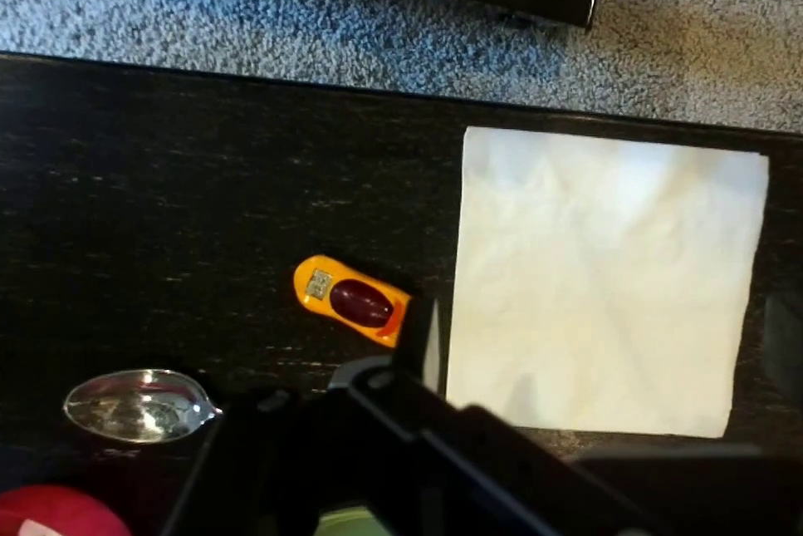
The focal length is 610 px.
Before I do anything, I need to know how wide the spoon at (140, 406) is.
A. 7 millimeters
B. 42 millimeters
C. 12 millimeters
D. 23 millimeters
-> B.
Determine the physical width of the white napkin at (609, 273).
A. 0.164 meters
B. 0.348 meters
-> A.
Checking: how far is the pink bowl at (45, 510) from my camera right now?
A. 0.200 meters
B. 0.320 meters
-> B.
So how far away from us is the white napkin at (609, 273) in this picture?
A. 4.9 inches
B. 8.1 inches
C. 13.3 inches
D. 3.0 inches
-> C.
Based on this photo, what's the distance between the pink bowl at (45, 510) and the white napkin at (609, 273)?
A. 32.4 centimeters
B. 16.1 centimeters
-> A.
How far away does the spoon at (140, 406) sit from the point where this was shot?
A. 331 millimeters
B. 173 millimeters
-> A.
